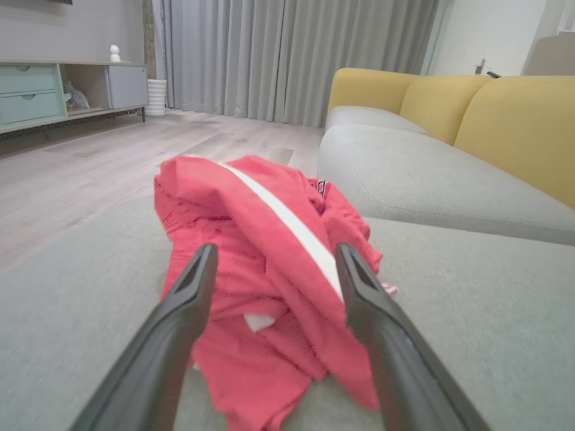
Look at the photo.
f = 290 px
Distance of the spot at pixel column 45, row 93 from camera < 2.9 m? Yes or no? Answer: Yes
Find the depth of the spot at pixel column 399, row 158. Answer: 0.86 m
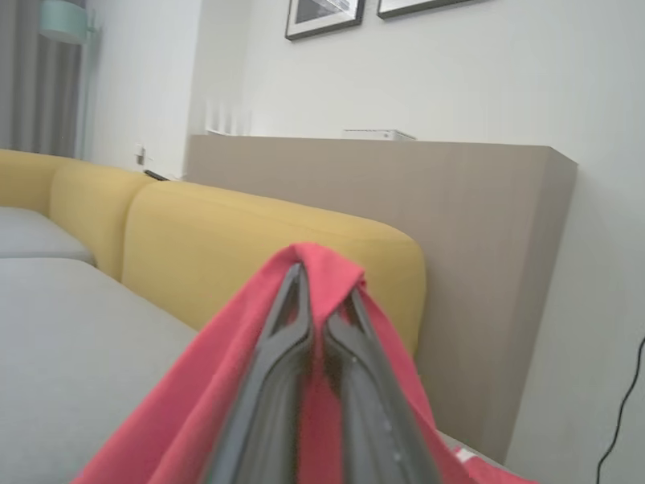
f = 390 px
Distance of the spot at pixel column 150, row 206 from camera < 0.9 m? Yes or no? Answer: No
Find the depth of the spot at pixel column 26, row 158. Answer: 2.25 m
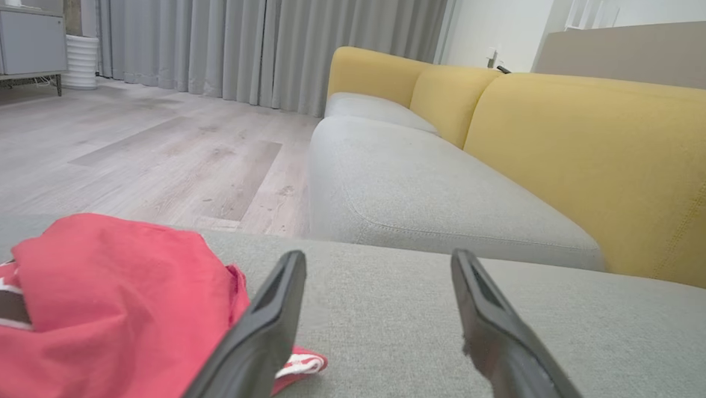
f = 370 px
Distance of the spot at pixel column 699, row 218 from camera < 1 m? Yes or no? Answer: Yes
Find the depth of the spot at pixel column 231, row 62. Answer: 3.47 m
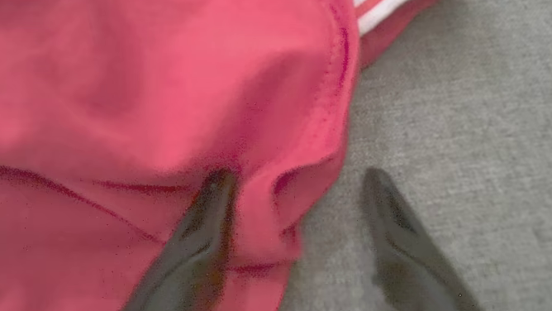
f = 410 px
Distance of the spot at pixel column 318, row 254 from camera < 0.2 m? Yes or no? Answer: Yes
Find the depth of the spot at pixel column 214, row 113. Answer: 0.09 m
